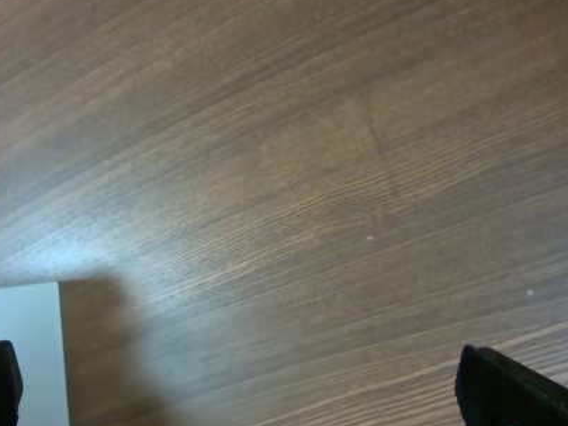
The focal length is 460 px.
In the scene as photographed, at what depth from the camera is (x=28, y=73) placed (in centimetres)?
45.3

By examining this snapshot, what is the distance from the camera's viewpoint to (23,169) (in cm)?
44.6

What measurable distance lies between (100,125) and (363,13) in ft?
0.865

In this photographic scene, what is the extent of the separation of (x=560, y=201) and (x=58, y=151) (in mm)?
440

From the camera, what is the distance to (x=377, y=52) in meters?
0.379

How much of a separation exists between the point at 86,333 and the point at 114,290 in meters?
0.051

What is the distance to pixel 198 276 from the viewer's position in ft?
1.311

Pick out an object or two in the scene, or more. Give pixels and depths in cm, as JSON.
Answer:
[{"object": "container", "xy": [35, 346], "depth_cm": 38.7}]

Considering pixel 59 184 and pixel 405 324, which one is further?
pixel 59 184

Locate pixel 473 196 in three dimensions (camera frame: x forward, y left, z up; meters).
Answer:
(0.358, -0.143, 0.013)

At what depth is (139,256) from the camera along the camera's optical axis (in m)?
0.412

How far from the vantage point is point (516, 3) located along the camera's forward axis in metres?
0.360

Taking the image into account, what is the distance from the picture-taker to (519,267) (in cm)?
34.8

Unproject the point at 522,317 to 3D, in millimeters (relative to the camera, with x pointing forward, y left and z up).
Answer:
(347, -173, -75)

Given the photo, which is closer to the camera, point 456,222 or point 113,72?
point 456,222

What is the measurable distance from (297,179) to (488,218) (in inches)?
5.90

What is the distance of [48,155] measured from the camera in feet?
1.448

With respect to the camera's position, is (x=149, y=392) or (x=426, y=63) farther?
(x=149, y=392)
